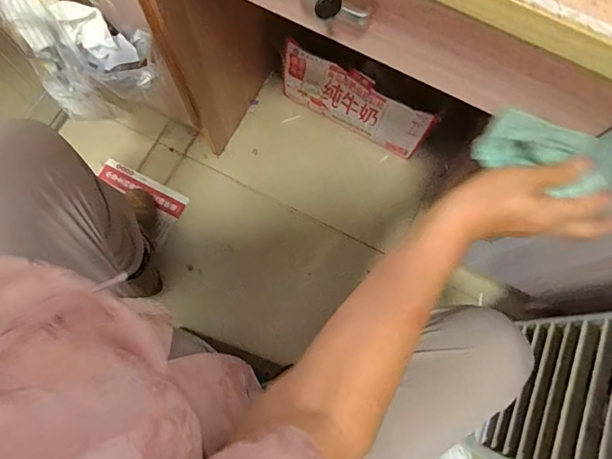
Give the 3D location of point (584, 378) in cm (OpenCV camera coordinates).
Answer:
(34.6, 18.5, 52.3)

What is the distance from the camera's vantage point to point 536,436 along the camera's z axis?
1.813 feet

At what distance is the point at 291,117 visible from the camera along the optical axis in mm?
999

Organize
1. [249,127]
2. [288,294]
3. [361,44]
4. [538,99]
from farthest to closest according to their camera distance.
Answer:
1. [249,127]
2. [288,294]
3. [361,44]
4. [538,99]

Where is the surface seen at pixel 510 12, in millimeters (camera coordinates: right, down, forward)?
(122, -130, 251)

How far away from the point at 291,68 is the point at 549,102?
65.2 centimetres

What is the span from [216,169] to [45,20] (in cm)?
47.3

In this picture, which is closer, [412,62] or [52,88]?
[412,62]

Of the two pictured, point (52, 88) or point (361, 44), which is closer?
point (361, 44)

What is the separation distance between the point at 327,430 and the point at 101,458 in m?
0.166

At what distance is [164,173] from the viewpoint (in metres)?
0.962

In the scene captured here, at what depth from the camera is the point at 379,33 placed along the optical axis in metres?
0.369

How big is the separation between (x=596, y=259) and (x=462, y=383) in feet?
0.930

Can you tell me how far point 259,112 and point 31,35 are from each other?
1.696ft

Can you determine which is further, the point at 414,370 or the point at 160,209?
the point at 160,209

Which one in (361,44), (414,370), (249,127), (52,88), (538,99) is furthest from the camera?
(249,127)

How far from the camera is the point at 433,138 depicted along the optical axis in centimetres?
100.6

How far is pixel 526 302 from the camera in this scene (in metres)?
0.905

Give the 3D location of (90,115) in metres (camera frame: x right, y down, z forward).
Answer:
(-0.342, -0.181, 0.668)

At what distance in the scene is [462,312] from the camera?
46.9cm

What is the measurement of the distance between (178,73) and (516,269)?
0.608 meters

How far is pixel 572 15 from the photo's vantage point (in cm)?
24.2

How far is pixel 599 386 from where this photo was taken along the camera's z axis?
0.495 metres
